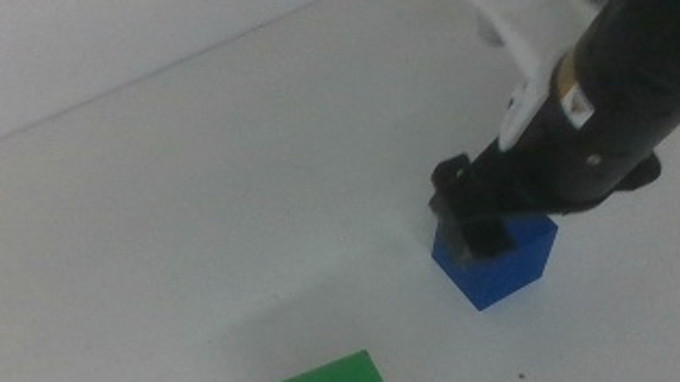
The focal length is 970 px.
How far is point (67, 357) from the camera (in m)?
0.565
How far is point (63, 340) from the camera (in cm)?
57.2
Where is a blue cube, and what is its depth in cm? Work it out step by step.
Pixel: (483, 286)
Endpoints: (448, 273), (547, 255)
Span in the image = √((547 - 448)² + (273 - 255)²) = 101 px
True span ≈ 6.0 cm
Distance from the camera = focal length · true span / span in the image = 970 · 6.0 / 101 = 57.6 cm
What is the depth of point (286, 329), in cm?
57.6
